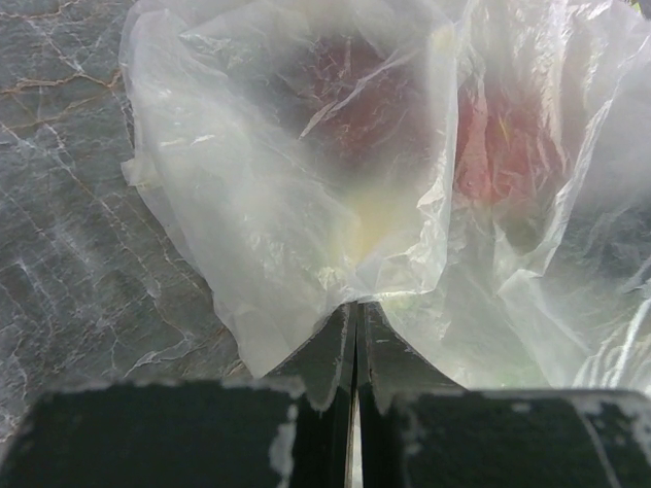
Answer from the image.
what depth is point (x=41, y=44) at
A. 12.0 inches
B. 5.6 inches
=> B. 5.6 inches
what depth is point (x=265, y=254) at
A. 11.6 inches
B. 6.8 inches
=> B. 6.8 inches
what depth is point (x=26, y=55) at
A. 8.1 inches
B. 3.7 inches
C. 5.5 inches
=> C. 5.5 inches
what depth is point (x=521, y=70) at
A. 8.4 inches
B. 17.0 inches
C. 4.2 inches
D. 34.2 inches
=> A. 8.4 inches
